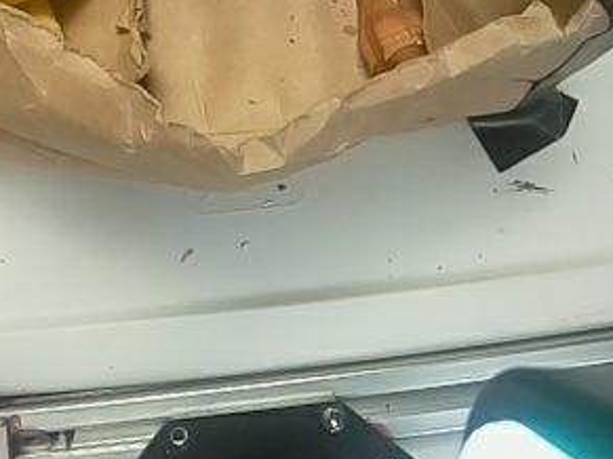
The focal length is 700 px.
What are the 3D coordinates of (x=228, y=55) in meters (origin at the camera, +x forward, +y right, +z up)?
(0.292, -0.032, 0.074)

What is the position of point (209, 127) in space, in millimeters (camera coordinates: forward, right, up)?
(290, -40, 43)

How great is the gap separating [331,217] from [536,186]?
0.287 ft

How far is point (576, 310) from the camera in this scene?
1.015 ft

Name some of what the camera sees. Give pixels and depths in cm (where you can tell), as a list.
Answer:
- white tabletop (239, 268): 29.0 cm
- shell (384, 11): 28.2 cm
- crumpled paper-bag tray (178, 127)

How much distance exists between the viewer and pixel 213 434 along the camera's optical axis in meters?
0.272

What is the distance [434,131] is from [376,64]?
1.56 inches

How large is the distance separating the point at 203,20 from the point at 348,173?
9.0 cm

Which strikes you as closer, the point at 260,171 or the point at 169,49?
the point at 260,171

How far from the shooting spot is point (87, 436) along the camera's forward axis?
0.924 ft

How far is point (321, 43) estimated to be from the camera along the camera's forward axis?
298 mm

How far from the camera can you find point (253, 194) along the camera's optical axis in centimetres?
29.1

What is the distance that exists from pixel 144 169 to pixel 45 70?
0.035 meters

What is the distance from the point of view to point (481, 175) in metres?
0.305

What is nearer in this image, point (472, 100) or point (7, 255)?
point (472, 100)

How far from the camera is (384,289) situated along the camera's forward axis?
0.299 metres

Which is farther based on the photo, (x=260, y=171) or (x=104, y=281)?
(x=104, y=281)

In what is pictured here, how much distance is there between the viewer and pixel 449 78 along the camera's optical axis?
0.561 ft
